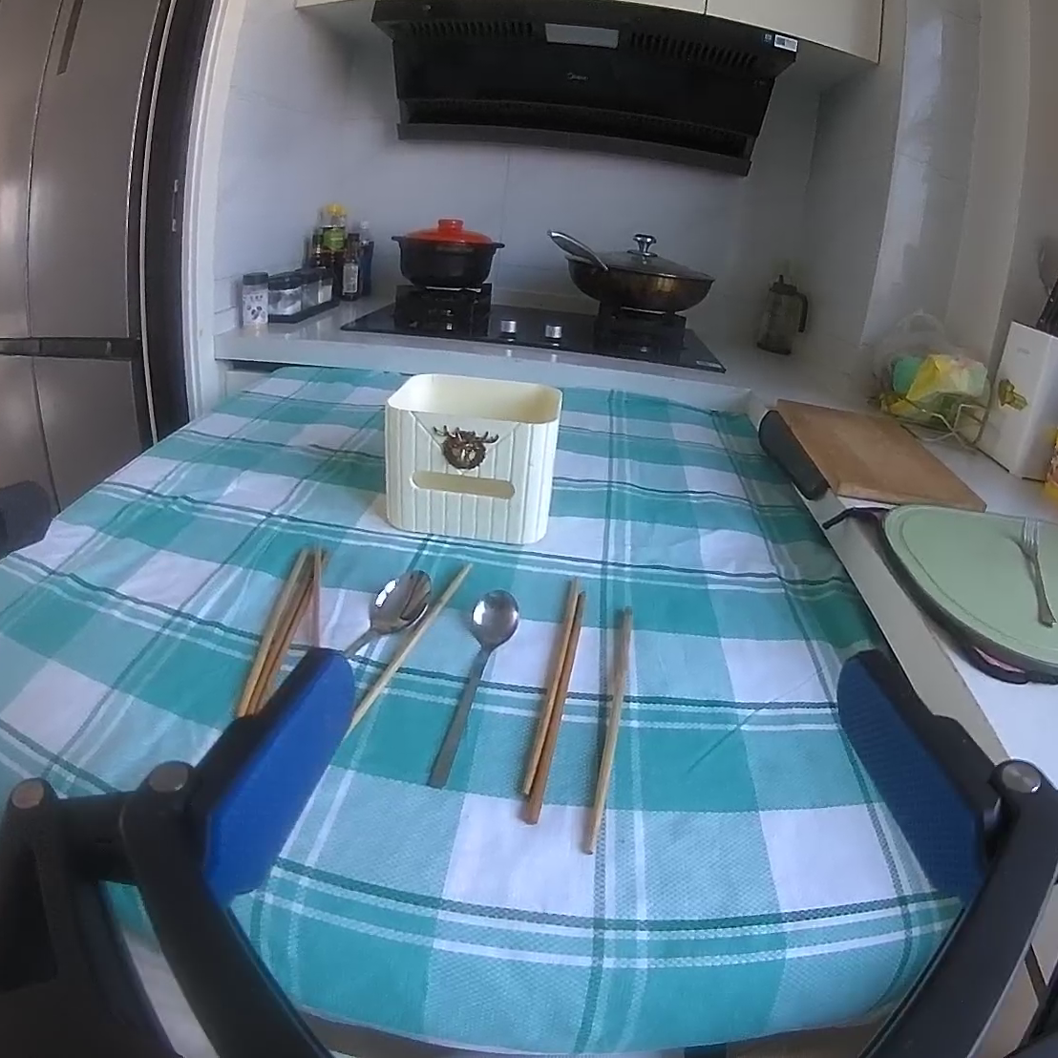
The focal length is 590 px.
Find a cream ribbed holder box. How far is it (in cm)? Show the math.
Pixel: (467, 443)
Edge pixels: (386, 449), (553, 467)
Span in the image = sqrt((553 - 386)^2 + (467 - 449)^2) = 168 px
Actual span: about 15.6 cm
Depth = focal length * actual span / span in the image = 590 * 15.6 / 168 = 54.8 cm
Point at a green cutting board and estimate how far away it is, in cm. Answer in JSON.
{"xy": [961, 560], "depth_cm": 47.7}
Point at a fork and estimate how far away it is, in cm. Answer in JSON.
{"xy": [1029, 525], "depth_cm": 53.3}
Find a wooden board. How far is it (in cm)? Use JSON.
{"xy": [870, 456], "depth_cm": 68.9}
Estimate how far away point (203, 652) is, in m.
0.351
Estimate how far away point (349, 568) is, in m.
0.480
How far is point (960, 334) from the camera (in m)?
0.948
